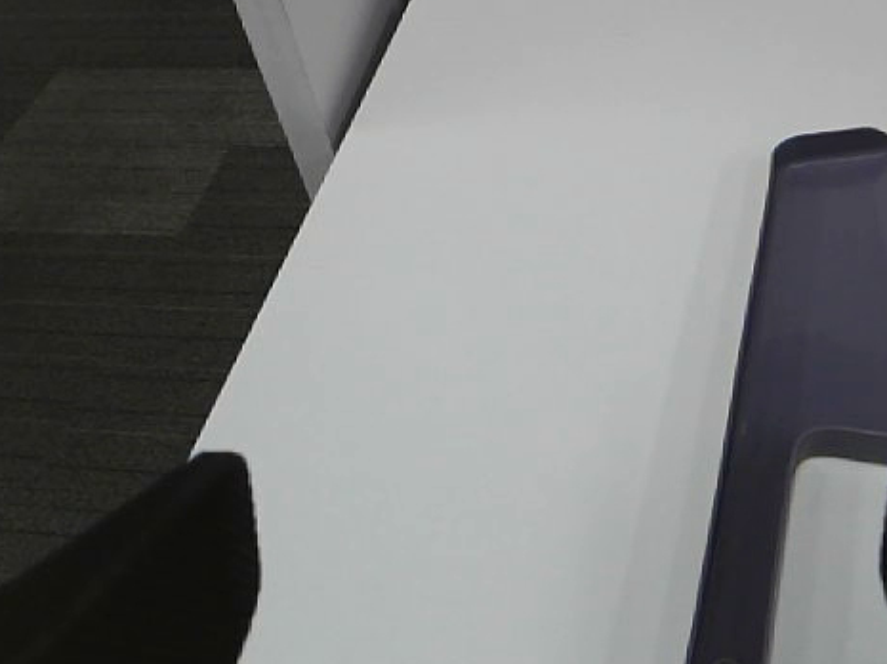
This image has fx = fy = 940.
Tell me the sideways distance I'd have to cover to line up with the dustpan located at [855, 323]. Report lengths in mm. right by 148 mm
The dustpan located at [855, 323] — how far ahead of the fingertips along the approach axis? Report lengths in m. 0.321 m
